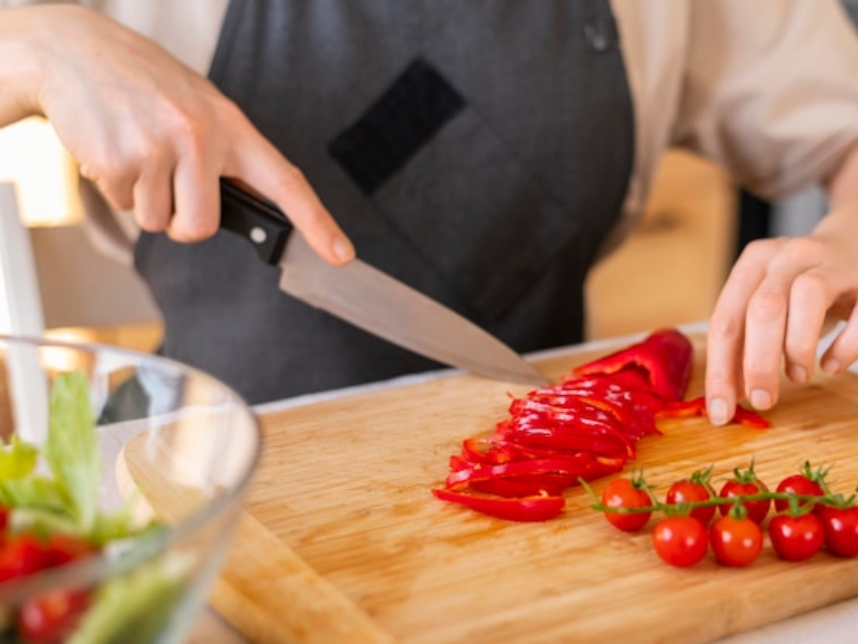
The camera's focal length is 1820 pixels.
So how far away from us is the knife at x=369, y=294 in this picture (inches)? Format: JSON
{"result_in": 38.7}
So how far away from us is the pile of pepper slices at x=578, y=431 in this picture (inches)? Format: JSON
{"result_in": 35.2}
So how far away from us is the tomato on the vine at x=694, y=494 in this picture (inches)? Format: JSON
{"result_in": 31.6}
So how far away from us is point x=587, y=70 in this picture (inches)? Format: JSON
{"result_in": 45.3}
